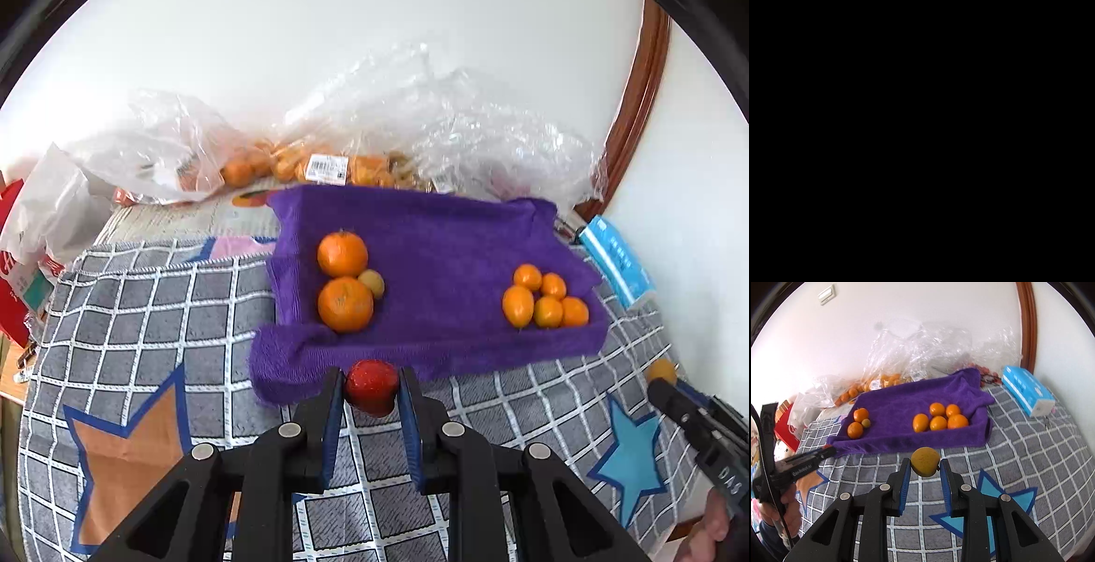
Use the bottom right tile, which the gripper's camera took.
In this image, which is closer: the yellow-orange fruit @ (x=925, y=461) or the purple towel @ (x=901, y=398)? The yellow-orange fruit.
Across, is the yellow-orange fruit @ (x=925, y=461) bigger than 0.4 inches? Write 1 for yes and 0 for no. 1
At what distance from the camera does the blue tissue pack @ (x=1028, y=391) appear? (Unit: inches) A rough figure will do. 9 inches.
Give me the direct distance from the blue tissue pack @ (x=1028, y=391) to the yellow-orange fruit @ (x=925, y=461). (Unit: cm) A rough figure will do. 28 centimetres.
